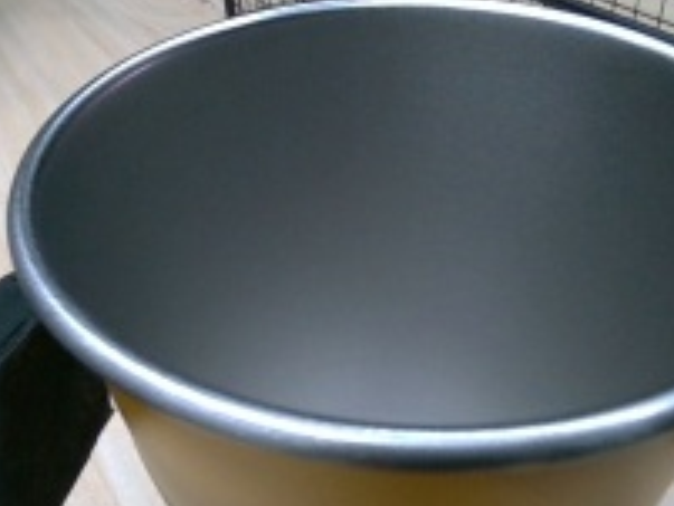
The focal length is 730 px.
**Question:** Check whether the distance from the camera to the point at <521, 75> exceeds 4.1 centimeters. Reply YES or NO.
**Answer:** YES

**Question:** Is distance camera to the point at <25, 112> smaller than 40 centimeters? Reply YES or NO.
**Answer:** YES

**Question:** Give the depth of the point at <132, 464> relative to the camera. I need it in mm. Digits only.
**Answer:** 180

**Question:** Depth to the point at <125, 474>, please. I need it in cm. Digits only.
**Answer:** 17.8

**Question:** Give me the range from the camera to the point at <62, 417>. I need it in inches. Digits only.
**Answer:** 3.2

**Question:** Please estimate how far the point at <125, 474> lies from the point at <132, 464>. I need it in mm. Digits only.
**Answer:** 3

